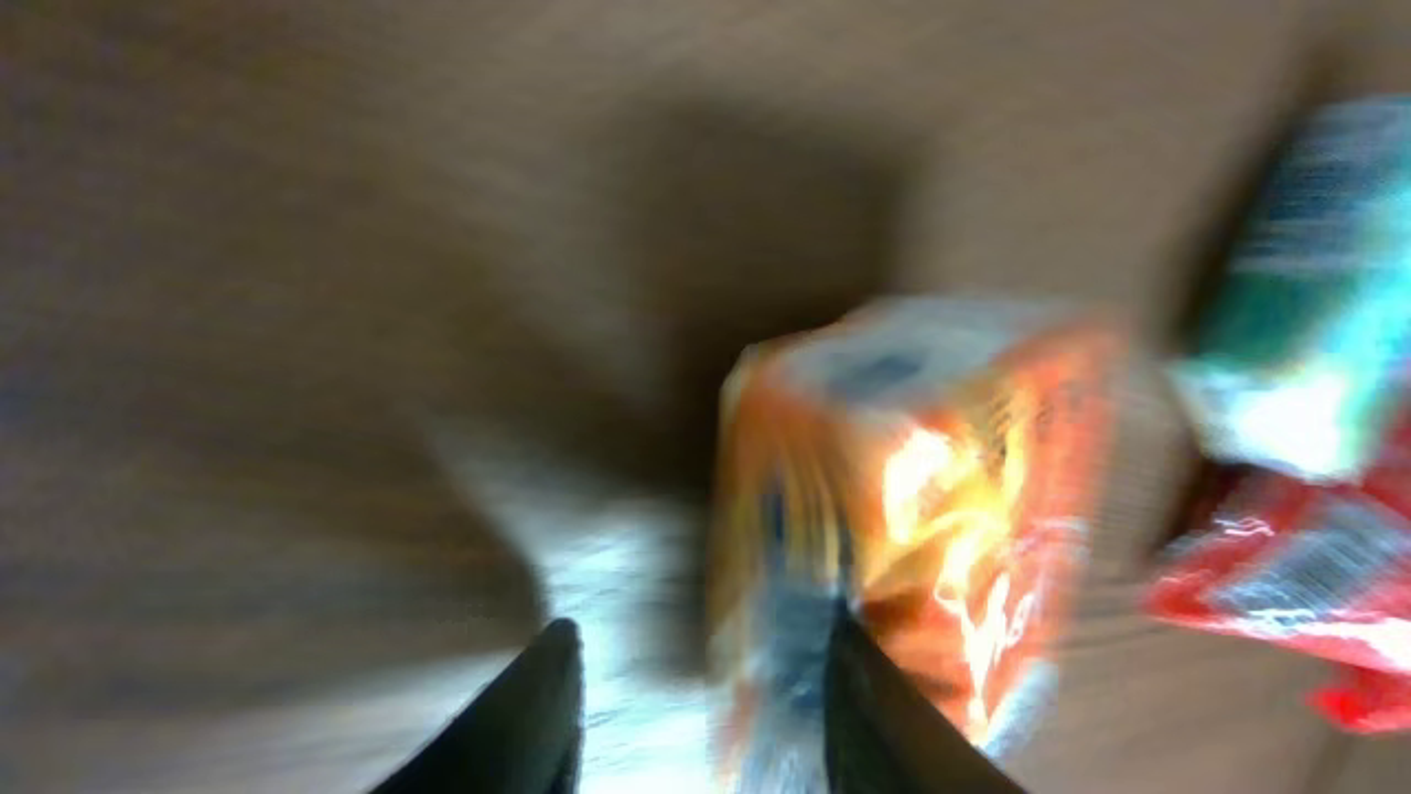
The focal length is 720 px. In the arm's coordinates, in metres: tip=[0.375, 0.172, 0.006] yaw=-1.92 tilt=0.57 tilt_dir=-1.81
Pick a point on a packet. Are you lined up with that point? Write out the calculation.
Packet: at (1290, 365)
Where the gripper would land: (635, 587)
Offset right in the picture ≈ 0.141 m
Offset up in the picture ≈ 0.019 m
Picture right, in the arm's axes = (cos(yaw), sin(yaw)) = (cos(-1.92), sin(-1.92)) = (-0.342, -0.940)
Picture up, in the arm's axes = (-sin(yaw), cos(yaw)) = (0.940, -0.342)
Move = offset right · picture right + offset up · picture up = 0.141 · (-0.342, -0.940) + 0.019 · (0.940, -0.342) = (-0.030, -0.139) m
Target = tip + move = (0.375, 0.172) + (-0.030, -0.139) = (0.345, 0.033) m
Length of the move = √((-0.030)² + (-0.139)²) = 0.142 m
Lined up (within 0.02 m)? 0.142 ≥ 0.02, so no
